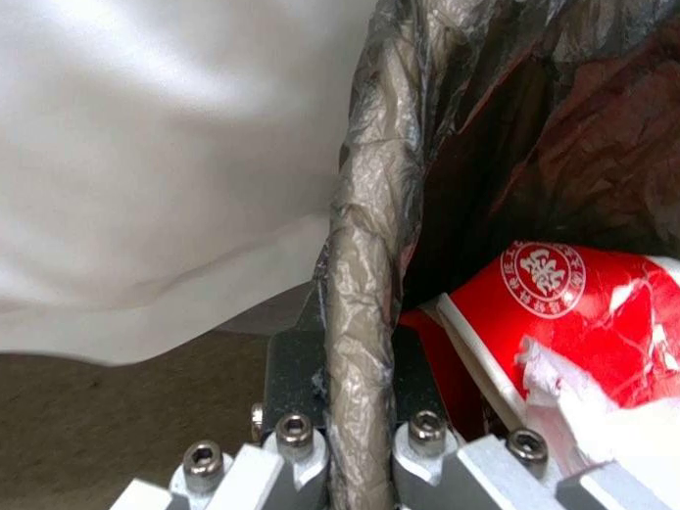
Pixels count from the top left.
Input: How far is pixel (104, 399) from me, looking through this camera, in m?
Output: 0.464m
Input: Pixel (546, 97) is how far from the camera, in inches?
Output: 7.2in
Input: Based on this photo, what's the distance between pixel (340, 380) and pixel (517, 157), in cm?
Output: 13.2cm
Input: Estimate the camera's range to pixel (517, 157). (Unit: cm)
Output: 20.1cm
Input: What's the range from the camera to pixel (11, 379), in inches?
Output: 18.5in
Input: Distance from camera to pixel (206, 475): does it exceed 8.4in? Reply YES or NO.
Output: NO
